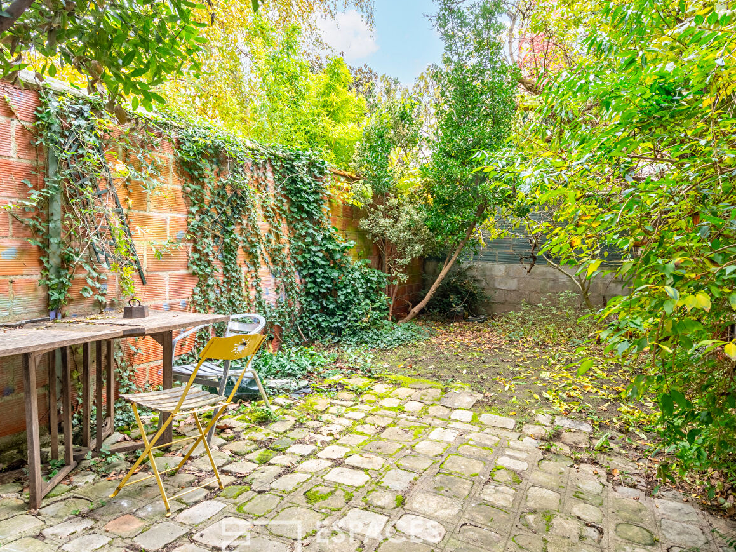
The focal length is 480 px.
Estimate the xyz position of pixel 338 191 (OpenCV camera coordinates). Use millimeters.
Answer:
(-422, -1177, 6593)

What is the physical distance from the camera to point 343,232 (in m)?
6.88

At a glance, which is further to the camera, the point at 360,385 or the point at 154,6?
the point at 360,385

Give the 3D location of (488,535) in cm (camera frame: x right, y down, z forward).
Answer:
(57, 124, 236)

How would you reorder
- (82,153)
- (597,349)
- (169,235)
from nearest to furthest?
(82,153), (169,235), (597,349)

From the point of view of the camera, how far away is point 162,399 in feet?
9.08

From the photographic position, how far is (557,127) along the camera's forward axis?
3.20 meters

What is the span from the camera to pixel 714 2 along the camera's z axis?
203 centimetres

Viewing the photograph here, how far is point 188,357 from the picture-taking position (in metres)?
4.38

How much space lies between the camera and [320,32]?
10.2 metres

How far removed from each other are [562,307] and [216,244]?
555cm

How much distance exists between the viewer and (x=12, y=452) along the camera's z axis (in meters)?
3.04

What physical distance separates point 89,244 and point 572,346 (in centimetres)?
560

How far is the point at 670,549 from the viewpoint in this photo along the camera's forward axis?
7.60 ft

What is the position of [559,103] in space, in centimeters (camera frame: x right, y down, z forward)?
(113, -103, 286)

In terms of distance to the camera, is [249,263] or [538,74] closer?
[249,263]

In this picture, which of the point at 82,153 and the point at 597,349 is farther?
the point at 597,349

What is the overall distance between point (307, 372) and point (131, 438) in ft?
6.66

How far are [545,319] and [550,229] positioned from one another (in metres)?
4.69

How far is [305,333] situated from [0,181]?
12.2 feet

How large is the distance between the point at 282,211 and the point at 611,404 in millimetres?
3949

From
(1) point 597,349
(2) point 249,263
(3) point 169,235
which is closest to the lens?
(3) point 169,235

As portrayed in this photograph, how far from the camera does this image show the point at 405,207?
280 inches
